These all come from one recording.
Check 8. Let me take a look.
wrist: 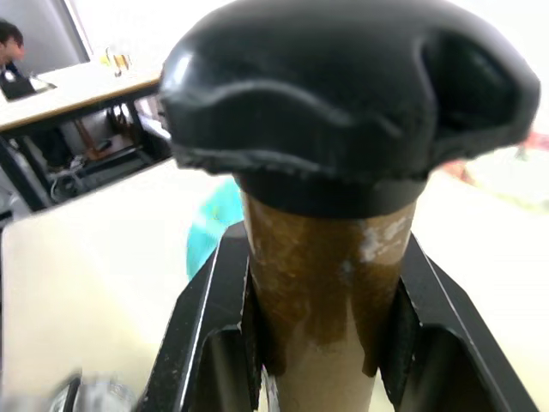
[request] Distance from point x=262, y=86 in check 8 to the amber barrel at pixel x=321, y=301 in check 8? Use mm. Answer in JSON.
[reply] {"value_mm": 35}
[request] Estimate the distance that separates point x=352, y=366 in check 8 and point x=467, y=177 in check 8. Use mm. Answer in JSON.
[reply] {"value_mm": 503}
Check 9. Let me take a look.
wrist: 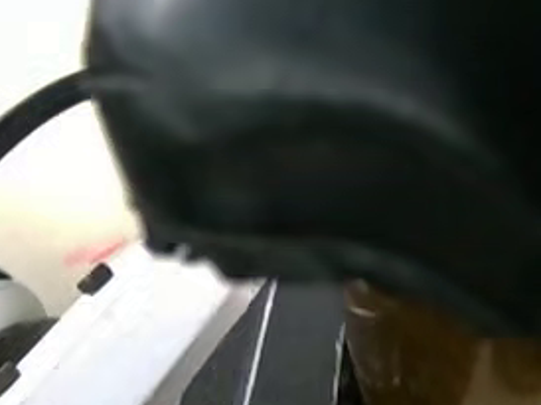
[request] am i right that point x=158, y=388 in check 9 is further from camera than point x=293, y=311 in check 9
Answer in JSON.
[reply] {"value": true}
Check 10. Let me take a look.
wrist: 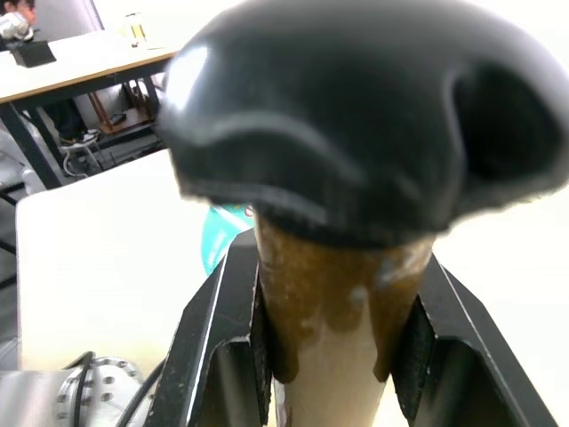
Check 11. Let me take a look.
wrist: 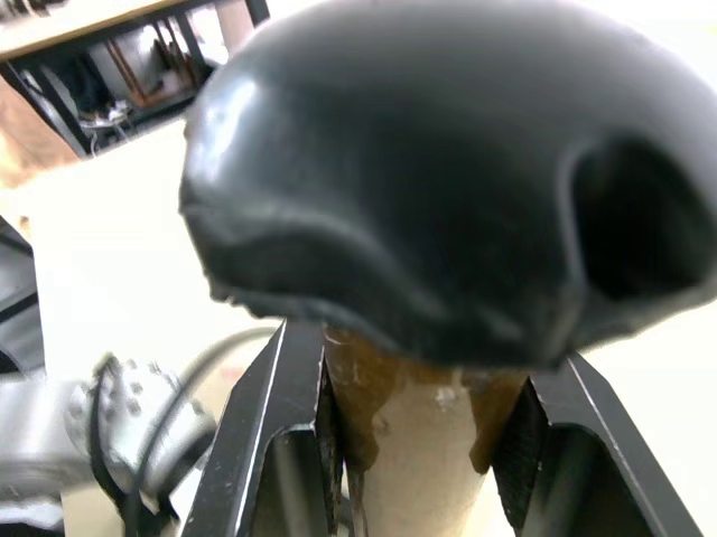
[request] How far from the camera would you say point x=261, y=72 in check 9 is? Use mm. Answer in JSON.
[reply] {"value_mm": 52}
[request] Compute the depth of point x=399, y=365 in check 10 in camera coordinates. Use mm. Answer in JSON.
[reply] {"value_mm": 67}
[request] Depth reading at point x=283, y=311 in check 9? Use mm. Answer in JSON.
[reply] {"value_mm": 68}
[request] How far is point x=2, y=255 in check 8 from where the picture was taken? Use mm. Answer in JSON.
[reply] {"value_mm": 540}
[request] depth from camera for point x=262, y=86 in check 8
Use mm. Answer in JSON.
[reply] {"value_mm": 47}
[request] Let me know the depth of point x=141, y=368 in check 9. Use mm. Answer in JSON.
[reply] {"value_mm": 120}
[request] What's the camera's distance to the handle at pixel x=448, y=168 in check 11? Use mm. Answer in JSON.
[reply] {"value_mm": 45}
